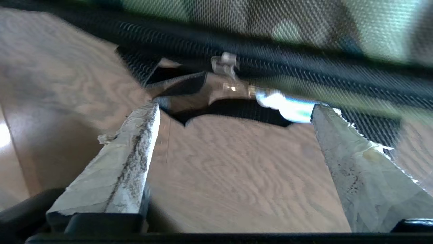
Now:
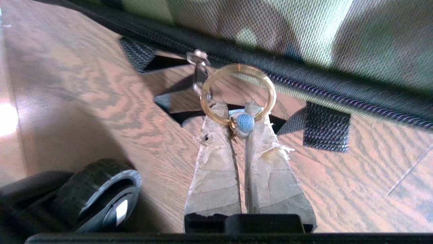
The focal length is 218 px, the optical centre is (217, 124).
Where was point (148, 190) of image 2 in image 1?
[157, 200]
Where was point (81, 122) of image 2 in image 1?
[80, 136]
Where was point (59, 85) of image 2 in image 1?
[52, 99]
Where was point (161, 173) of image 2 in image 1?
[170, 181]
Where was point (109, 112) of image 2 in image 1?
[109, 122]
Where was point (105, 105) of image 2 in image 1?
[103, 116]
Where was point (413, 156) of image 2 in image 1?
out of view
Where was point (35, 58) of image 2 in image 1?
[23, 72]
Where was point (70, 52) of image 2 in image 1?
[60, 62]
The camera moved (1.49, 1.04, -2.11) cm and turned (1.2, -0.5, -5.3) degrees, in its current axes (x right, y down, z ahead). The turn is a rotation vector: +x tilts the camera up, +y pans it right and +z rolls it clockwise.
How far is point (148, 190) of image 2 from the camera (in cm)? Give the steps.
Match in image 1: (157, 200)
Lens distortion: small
With the camera's turn undone = (157, 200) rotated by (-1.2, 0.5, 5.3) degrees = (152, 199)
Disparity in y = 199 - 190 = 9 px, too small to triangulate
Depth by eye ≈ 43.2 cm
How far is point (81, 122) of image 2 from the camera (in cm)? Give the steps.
Match in image 1: (80, 136)
Lens distortion: small
With the camera's turn undone = (80, 136) rotated by (-1.2, 0.5, 5.3) degrees = (82, 128)
Disparity in y = 128 - 122 = 6 px, too small to triangulate
Depth by eye ≈ 45.1 cm
